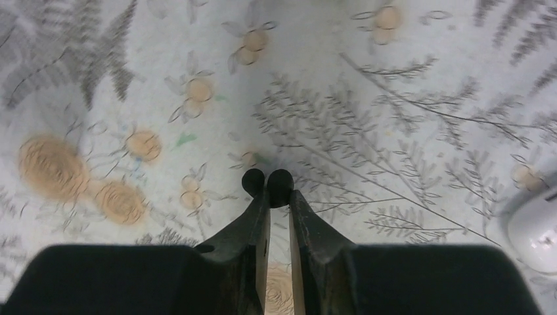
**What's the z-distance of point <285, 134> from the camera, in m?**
Somewhere near 0.146 m.

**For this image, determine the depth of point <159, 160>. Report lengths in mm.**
Around 154 mm.

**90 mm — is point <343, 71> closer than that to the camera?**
No.

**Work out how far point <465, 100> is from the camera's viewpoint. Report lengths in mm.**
136 mm, roughly.

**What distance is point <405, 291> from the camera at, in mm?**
Roughly 30 mm from the viewpoint.

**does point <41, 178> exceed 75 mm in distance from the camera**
Yes.

